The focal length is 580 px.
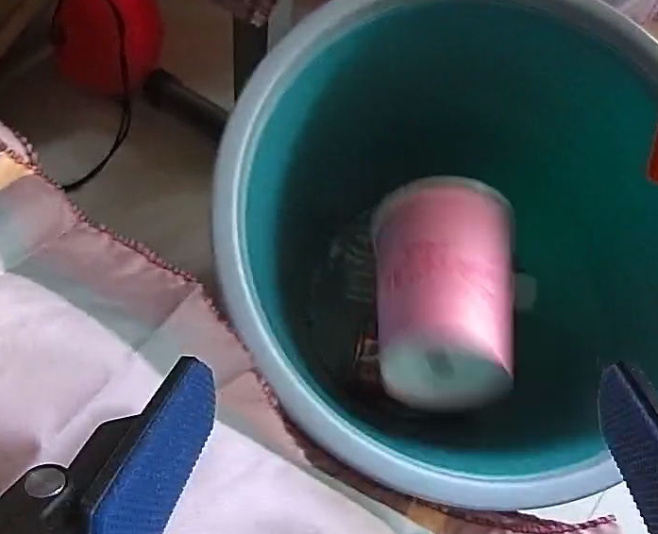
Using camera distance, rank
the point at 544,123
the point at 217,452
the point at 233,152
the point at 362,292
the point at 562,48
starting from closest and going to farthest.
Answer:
the point at 217,452, the point at 233,152, the point at 562,48, the point at 544,123, the point at 362,292

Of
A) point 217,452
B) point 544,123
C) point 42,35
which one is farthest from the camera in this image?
point 42,35

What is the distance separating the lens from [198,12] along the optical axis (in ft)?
2.344

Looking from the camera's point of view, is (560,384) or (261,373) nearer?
(261,373)

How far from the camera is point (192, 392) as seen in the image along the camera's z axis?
11.2cm

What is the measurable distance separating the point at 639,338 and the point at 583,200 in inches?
3.96

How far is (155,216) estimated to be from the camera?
25.47 inches

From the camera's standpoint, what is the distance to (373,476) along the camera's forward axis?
19.0 cm

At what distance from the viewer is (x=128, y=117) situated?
0.666 meters

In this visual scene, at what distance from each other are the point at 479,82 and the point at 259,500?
10.04 inches

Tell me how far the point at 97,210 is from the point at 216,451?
573 mm

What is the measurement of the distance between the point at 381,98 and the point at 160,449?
25.4 cm

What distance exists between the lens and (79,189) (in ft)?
2.145

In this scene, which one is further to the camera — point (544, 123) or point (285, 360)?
point (544, 123)

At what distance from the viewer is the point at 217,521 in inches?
5.00

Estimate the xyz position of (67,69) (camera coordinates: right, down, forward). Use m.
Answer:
(-0.320, -0.227, 0.619)

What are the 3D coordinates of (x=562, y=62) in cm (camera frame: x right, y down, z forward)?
(11.9, -10.5, 26.8)

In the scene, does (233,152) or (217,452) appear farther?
(233,152)

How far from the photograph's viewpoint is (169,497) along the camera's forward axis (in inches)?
3.87

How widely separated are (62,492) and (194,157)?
622 millimetres

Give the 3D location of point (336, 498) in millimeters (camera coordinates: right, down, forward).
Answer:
(1, 62, 147)

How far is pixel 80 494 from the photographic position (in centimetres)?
7.8

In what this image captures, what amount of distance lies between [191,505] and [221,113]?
585 millimetres
